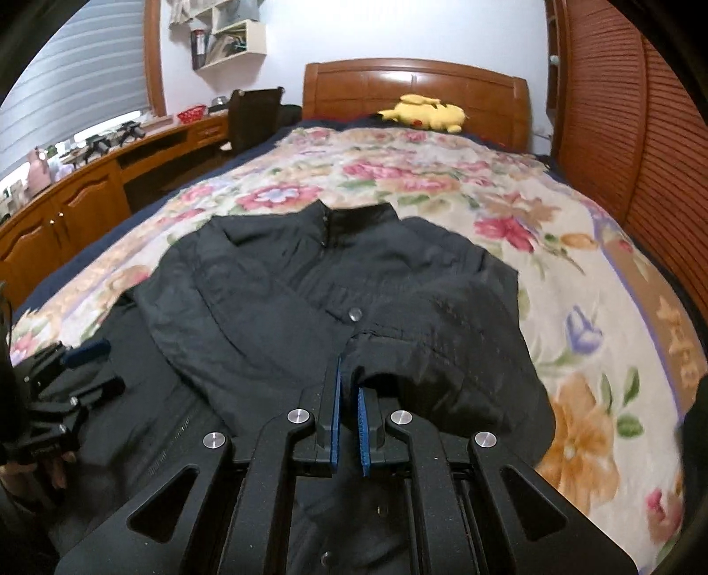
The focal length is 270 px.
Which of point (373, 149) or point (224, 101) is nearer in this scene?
point (373, 149)

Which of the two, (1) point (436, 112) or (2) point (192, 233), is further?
(1) point (436, 112)

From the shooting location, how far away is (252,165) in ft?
3.066

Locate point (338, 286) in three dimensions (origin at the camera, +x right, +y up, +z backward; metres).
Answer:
(-0.009, 0.009, -0.334)

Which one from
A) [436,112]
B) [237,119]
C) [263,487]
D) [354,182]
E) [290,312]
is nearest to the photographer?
[263,487]

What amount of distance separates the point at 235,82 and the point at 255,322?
88.71 inches

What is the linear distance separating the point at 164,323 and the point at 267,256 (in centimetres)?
17.8

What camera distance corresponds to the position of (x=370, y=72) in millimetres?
1283

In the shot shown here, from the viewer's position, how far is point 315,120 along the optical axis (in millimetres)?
1389

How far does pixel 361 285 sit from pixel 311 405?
25.5cm

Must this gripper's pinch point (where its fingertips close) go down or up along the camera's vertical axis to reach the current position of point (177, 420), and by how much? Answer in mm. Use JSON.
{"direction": "down", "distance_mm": 73}

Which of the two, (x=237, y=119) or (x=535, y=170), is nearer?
(x=535, y=170)

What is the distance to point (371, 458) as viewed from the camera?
6.4 cm

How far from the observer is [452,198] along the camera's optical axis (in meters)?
0.586

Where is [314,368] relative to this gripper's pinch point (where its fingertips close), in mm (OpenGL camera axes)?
(-30, -33, -119)

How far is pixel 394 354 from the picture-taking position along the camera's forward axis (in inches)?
4.35

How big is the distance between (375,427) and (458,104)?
5.772 feet

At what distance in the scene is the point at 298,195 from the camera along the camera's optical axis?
0.613m

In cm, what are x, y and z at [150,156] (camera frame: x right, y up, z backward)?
(-100.2, 70.5, -99.6)

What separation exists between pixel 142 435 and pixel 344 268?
306 mm

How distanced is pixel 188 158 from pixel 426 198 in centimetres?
145.4

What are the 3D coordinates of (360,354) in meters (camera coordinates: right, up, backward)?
(0.006, -0.024, -0.110)

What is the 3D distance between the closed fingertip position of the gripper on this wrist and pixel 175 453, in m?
0.168

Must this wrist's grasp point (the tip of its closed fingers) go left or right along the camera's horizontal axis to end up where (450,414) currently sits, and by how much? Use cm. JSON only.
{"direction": "right", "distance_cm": 5.0}

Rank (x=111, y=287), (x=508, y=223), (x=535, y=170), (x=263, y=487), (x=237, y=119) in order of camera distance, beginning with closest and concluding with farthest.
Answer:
(x=263, y=487)
(x=111, y=287)
(x=508, y=223)
(x=535, y=170)
(x=237, y=119)

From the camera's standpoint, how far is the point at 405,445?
69mm

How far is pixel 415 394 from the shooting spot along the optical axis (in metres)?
0.105
